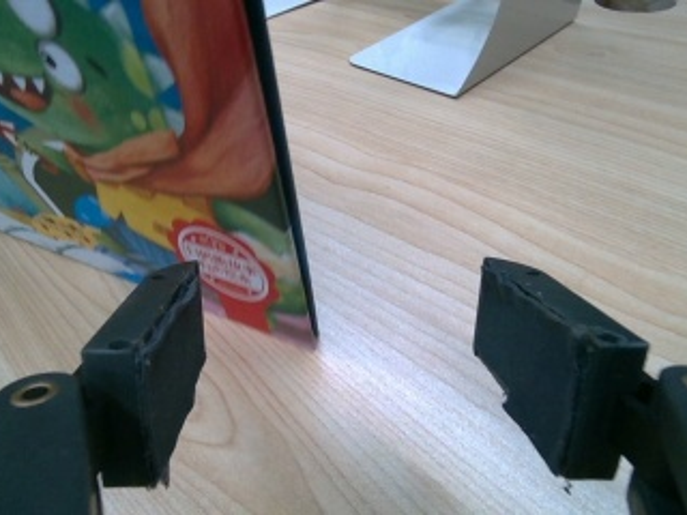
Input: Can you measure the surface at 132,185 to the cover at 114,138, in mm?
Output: approximately 16 mm
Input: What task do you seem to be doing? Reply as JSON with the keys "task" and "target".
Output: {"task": "possibly approaching an upright item to grasp it", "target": "colorful book with a green cartoon character"}
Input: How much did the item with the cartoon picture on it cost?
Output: Can't tell from the photo.
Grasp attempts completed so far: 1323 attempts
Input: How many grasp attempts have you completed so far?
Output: I have completed 1323 grasp attempts so far.
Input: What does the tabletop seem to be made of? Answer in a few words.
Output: Wood or wood-look laminate.
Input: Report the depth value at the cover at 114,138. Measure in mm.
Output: approximately 122 mm
